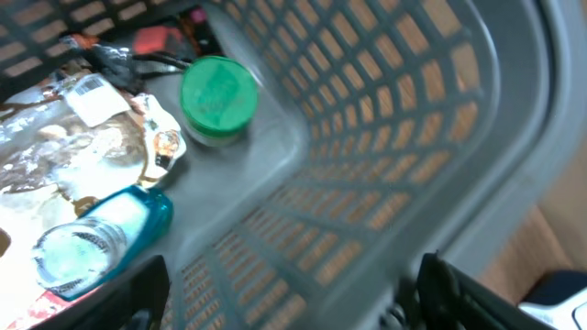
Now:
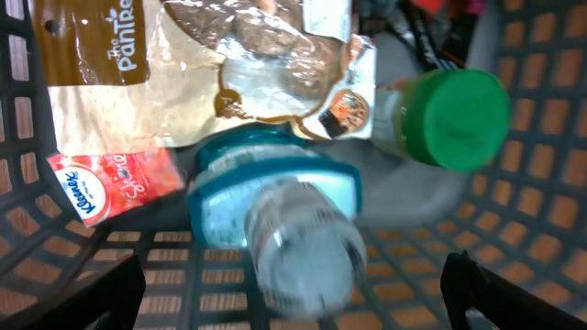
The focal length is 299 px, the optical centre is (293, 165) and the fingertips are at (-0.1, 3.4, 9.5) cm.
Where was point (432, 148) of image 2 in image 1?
[213, 125]
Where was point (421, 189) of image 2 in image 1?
[280, 142]
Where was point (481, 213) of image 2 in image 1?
[330, 120]
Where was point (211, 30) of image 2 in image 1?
[31, 177]
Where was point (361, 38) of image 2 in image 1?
[140, 97]
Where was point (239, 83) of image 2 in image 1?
[83, 190]
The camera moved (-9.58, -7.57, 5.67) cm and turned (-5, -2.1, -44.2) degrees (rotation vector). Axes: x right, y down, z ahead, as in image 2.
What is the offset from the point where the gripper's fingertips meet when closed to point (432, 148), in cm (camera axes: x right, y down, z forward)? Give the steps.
In image 1: (213, 125)
Lens distortion: small
Corrected for the turn = (213, 125) rotated by (5, 2.1, 44.2) degrees = (283, 59)
Parallax in x = 283 − 432 = -149 px
Pixels from centre = 283 − 293 = -10 px
Depth = (focal length × move right − pixels from centre × move ahead) / parallax = (299 × (-9.58) − (-10) × 5.67) / (-149) = (-2864.42 − (-56.7)) / (-149) = -2807.72 / (-149) = 18.8 cm
Right of the camera = (x − centre x) × depth / focal length = (432 − 293) × 18.8 / 299 = 8.7 cm
Down from the camera = (y − centre y) × depth / focal length = (148 − 165) × 18.8 / 299 = -1.1 cm
From the fingertips = (right, down, depth) − fingertips = (8.7, -1.1, 18.8) − (-0.1, 3.4, 9.5) = (8.8, -4.5, 9.3) cm
Between the fingers? no
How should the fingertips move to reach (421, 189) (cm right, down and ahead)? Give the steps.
In image 1: (280, 142)
Lens distortion: small
Corrected for the turn = (280, 142) rotated by (5, 2.1, 44.2) degrees = (319, 119)
Parallax in x = 319 − 421 = -102 px
Pixels from centre = 319 − 293 = 26 px
Depth = (focal length × move right − pixels from centre × move ahead) / parallax = (299 × (-9.58) − 26 × 5.67) / (-102) = (-2864.42 − 147.42) / (-102) = -3011.84 / (-102) = 29.5 cm
Right of the camera = (x − centre x) × depth / focal length = (421 − 293) × 29.5 / 299 = 12.6 cm
Down from the camera = (y − centre y) × depth / focal length = (189 − 165) × 29.5 / 299 = 2.4 cm
From the fingertips = (right, down, depth) − fingertips = (12.6, 2.4, 29.5) − (-0.1, 3.4, 9.5) = (12.7, -1.0, 20.0) cm
Between the fingers? no
